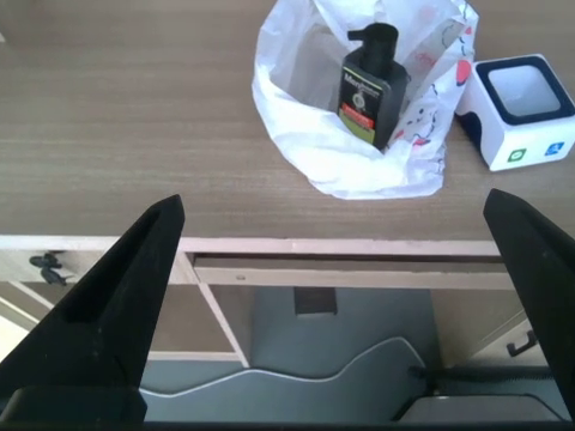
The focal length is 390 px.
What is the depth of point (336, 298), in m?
1.111
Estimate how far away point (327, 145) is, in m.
0.369
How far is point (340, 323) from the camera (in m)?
1.075
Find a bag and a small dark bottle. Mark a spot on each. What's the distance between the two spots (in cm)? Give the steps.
Bag: pixel (304, 46), depth ~ 48.9 cm
Small dark bottle: pixel (374, 77), depth ~ 37.2 cm
Difference in the image plane ~ 10.6 cm
Depth difference = 48.9 - 37.2 = 11.7 cm
Total distance = sqrt(difference in the image plane**2 + depth difference**2) = sqrt(10.6**2 + 11.7**2) = 15.8 cm
